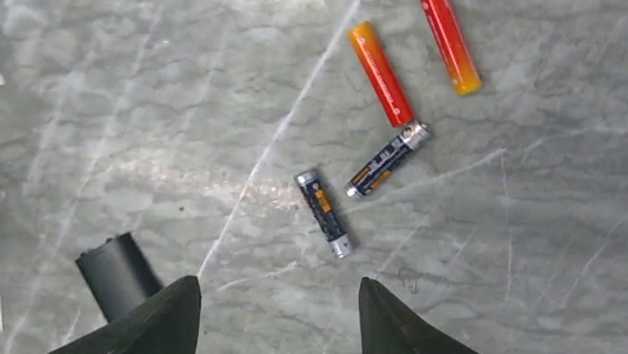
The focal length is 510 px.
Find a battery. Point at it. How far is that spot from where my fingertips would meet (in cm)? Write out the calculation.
Where the fingertips would meet: at (277, 288), depth ≈ 14.9 cm
Battery: at (309, 184), depth ≈ 22.4 cm
Ahead = object depth − fingertip depth = 22.4 − 14.9 = 7.5 cm
Right of the fingertips ≈ 1.2 cm
Down from the fingertips ≈ -3.7 cm
Total distance = √(ahead² + right² + down²) = √(7.5² + 1.2² + (-3.7)²) = 8.4 cm
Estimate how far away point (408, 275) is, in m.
0.234
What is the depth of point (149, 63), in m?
0.233
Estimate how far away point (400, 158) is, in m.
0.210
